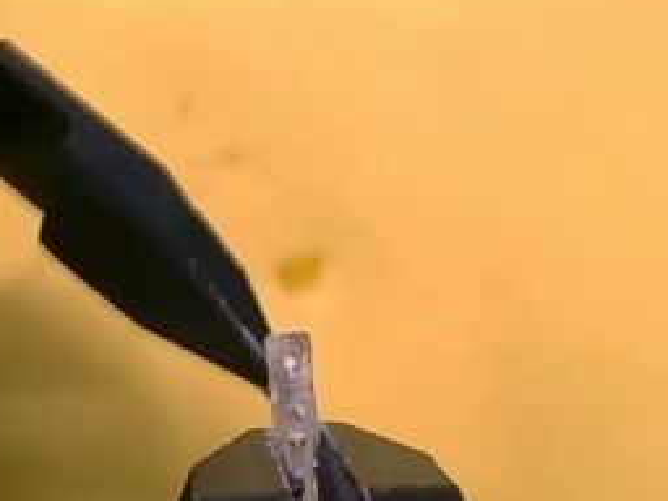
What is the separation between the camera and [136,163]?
0.581 feet

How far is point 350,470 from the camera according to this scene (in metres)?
0.08

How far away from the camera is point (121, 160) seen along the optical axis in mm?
176

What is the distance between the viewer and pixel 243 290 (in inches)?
6.81

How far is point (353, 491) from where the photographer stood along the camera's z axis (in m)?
0.08

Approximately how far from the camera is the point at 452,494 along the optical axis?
3.10 inches
